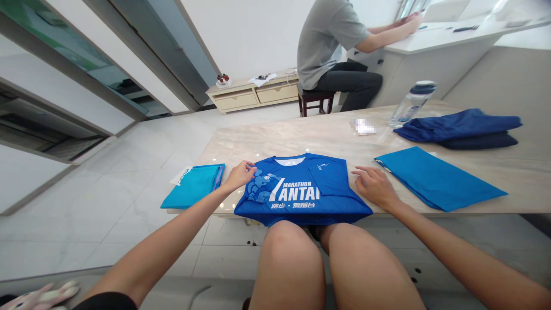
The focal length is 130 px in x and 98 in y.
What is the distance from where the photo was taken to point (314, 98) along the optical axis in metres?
1.131

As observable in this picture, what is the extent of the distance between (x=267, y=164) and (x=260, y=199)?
0.199 metres

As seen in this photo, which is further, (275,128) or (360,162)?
(275,128)

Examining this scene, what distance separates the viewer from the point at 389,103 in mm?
861

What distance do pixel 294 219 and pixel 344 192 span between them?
0.937 ft

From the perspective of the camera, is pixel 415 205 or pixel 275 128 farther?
pixel 275 128

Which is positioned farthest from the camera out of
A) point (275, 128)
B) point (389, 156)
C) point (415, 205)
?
point (275, 128)

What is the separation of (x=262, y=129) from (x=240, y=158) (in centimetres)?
29.5

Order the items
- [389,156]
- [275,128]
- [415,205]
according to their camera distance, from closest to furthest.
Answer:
1. [415,205]
2. [389,156]
3. [275,128]

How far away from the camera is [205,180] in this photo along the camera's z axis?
0.563 m

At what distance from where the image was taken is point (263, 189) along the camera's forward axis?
51.8cm

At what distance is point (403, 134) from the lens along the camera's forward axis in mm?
579

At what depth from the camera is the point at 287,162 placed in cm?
59.1

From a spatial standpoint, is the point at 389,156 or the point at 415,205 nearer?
the point at 415,205

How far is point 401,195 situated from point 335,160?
0.238m

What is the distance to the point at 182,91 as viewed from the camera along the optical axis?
2221 mm

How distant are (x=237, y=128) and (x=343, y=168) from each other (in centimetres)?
72.3

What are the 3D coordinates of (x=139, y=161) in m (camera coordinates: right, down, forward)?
(-1.686, 0.100, 1.691)

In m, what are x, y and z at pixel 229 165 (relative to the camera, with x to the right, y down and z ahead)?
(-0.212, 0.064, 0.657)

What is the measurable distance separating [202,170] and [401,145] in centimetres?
86.7

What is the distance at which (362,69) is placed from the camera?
0.953 metres

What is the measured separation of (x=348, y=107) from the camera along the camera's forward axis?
103.3 centimetres

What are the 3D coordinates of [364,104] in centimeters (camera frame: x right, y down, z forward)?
(65.7, -48.8, 96.4)
